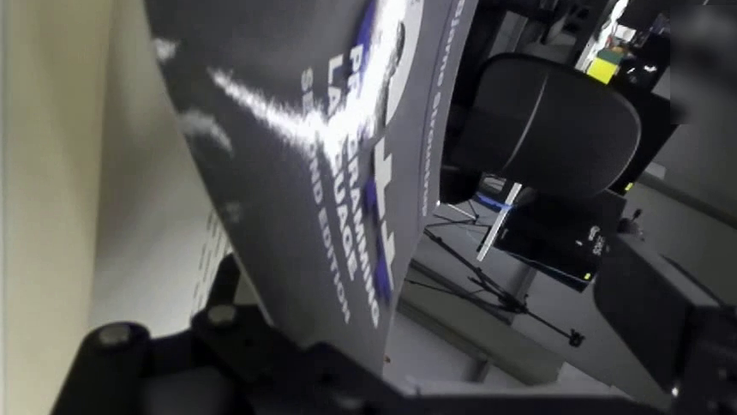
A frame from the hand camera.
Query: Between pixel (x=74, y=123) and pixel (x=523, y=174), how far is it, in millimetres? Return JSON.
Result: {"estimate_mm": 1998}
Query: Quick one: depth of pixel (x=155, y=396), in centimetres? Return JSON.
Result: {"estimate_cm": 9.3}
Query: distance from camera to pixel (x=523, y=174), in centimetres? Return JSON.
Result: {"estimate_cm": 201.6}
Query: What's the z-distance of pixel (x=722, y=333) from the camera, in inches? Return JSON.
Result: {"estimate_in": 4.4}
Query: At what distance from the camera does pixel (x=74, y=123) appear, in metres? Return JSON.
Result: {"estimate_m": 0.103}
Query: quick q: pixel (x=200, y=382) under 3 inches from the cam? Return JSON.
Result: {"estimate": false}
